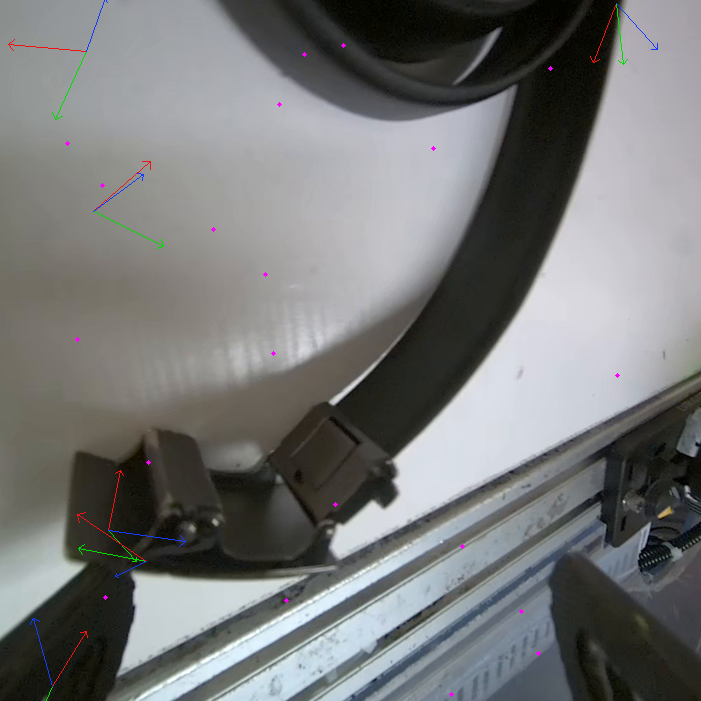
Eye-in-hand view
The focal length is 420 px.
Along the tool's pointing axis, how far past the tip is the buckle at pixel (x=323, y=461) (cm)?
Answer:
~3.6 cm.
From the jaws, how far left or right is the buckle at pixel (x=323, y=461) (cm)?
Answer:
Left 0.6 cm.
